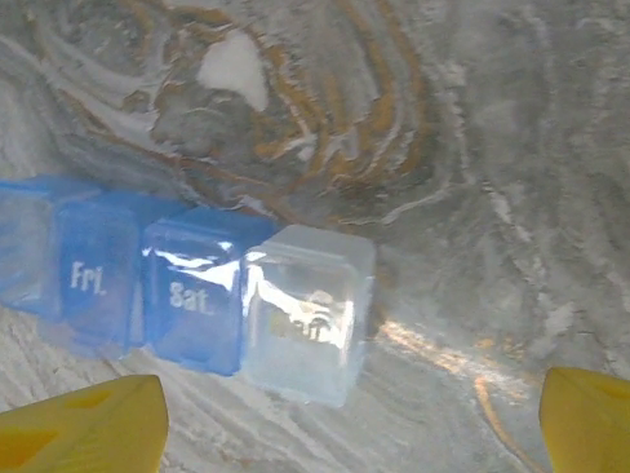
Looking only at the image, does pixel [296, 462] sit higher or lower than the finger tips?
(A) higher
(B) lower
B
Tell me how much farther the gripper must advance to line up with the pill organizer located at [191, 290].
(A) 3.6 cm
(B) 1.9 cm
A
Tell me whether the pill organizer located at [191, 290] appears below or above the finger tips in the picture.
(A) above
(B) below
A
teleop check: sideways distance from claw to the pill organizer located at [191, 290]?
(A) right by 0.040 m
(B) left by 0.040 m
B
